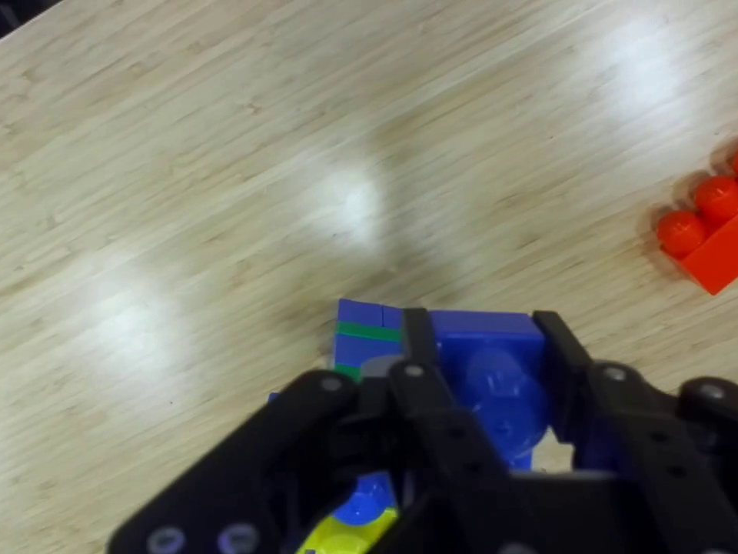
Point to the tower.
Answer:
(365,349)

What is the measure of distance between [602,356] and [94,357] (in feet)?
1.273

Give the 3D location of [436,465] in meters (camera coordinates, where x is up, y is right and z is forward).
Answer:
(-0.030, 0.011, 0.088)

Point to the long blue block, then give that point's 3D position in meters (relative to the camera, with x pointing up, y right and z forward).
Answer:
(490, 346), at (-0.019, 0.032, 0.149)

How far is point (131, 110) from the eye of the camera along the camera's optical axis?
14.34 inches

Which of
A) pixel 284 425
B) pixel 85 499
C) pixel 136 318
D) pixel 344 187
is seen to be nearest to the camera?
pixel 284 425

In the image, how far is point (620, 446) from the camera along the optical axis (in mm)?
95

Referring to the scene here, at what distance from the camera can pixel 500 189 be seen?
387 millimetres

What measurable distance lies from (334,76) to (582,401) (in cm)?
28.8

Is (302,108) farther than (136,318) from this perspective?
No

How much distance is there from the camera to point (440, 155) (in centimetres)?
37.8

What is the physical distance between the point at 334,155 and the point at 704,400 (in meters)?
0.298

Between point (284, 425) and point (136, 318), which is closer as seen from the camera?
point (284, 425)

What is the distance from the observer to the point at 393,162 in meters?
0.380

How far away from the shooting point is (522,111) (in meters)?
0.369

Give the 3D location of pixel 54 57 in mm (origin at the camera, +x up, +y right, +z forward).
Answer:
(135, -193, 352)

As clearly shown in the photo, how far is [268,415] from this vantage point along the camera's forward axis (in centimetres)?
10.7

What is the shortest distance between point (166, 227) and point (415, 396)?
321mm

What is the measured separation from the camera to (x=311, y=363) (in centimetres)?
43.4
